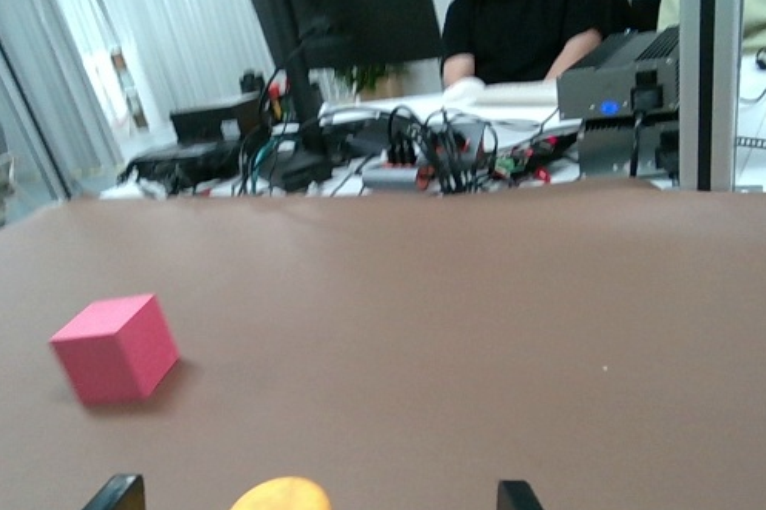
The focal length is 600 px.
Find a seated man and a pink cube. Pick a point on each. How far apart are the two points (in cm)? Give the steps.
Seated man: pixel (530, 14), depth ≈ 149.2 cm
Pink cube: pixel (116, 350), depth ≈ 42.5 cm
Difference across the image ≈ 94.8 cm
Depth difference = 149.2 − 42.5 = 106.7 cm
Total distance = √(difference across the image² + depth difference²) = √(94.8² + 106.7²) = 142.7 cm
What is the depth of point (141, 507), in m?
0.151
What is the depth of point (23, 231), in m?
1.073
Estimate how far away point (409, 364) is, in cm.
40.8
